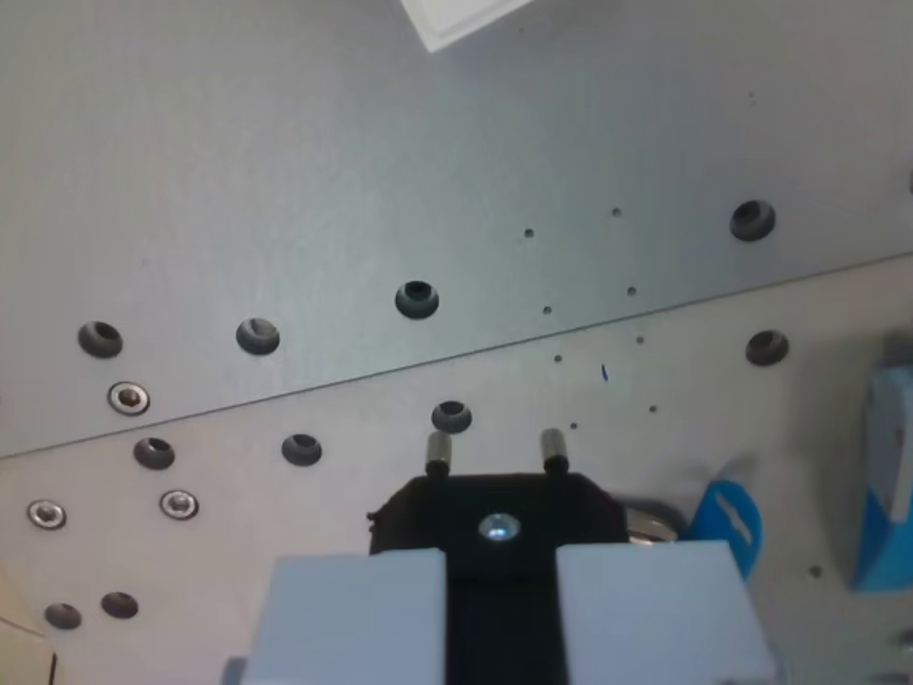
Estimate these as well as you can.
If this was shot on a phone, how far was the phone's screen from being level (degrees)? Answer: Approx. 29 deg.
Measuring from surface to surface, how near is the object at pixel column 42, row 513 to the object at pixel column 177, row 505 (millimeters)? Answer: Approx. 44 millimeters.
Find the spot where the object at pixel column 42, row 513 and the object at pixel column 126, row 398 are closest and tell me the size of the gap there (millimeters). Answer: Approx. 64 millimeters.
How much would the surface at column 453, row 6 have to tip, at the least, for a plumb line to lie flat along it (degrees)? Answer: Approx. 88 deg.
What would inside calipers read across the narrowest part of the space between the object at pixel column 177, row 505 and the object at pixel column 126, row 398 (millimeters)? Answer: Approx. 45 millimeters.
